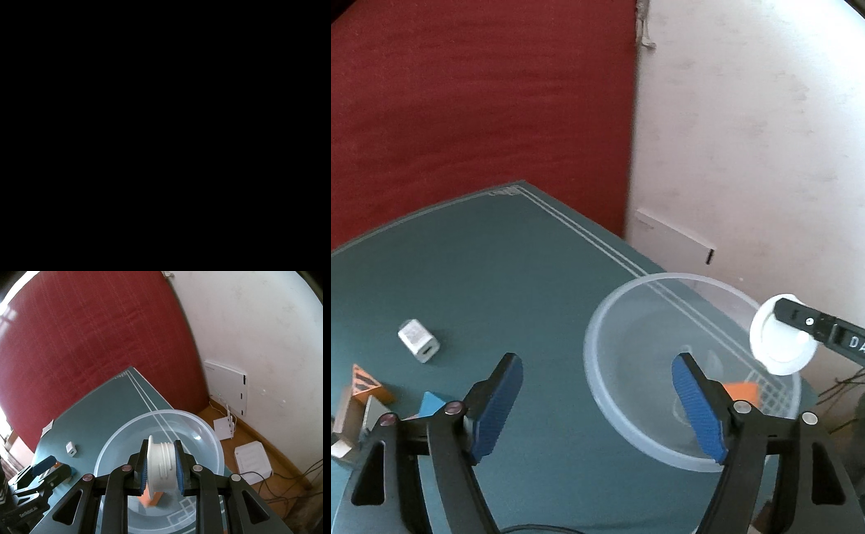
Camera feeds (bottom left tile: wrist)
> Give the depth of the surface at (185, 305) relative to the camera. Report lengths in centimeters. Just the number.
71.6
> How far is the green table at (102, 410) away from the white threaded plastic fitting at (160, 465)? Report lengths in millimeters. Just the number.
418
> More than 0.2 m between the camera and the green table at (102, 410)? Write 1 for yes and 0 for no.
1
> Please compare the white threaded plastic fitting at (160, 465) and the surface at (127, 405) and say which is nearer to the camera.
white threaded plastic fitting at (160, 465)
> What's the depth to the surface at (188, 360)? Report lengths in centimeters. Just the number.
95.8
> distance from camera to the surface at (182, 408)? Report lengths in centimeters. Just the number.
112.1
